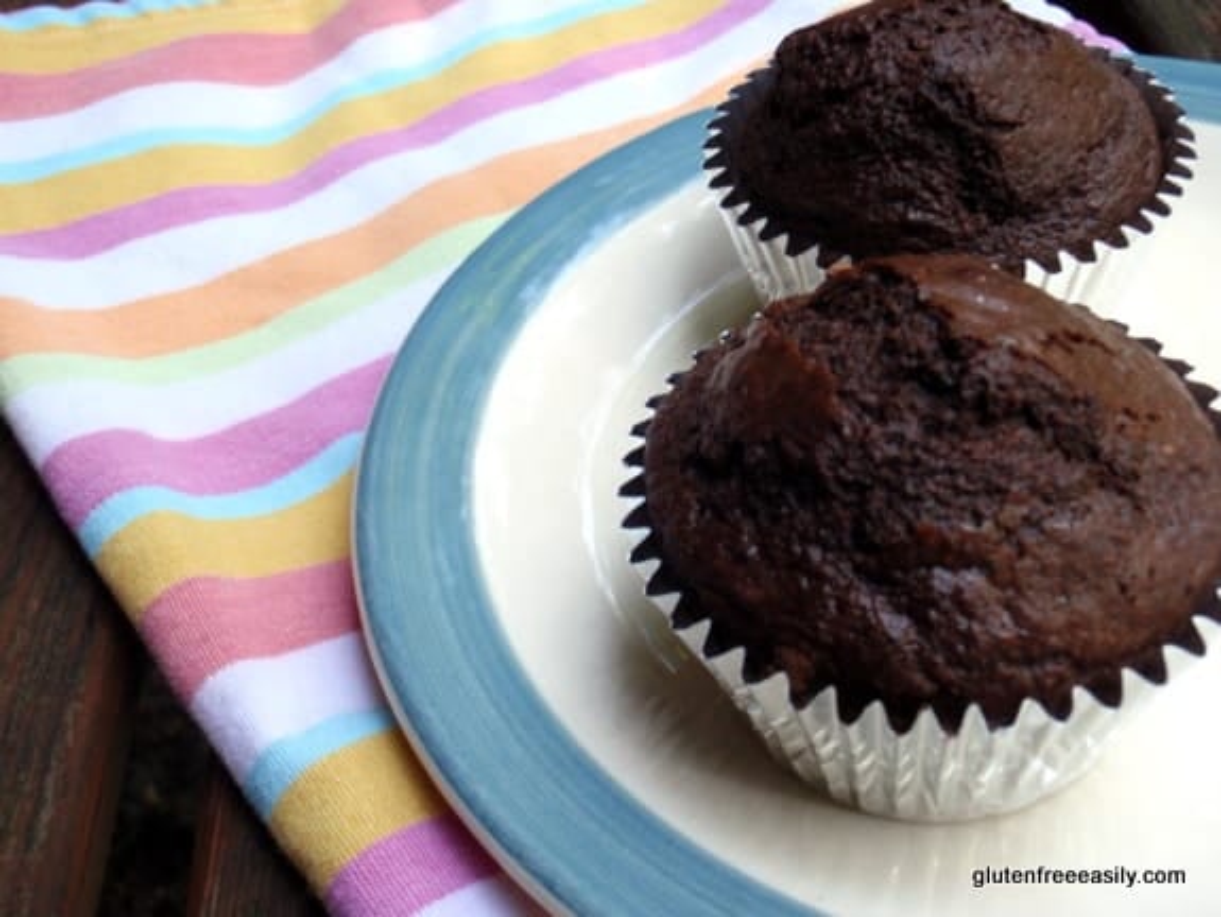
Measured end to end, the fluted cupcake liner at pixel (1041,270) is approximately 0.068 m.
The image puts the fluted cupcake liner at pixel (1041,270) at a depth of 0.316 m.
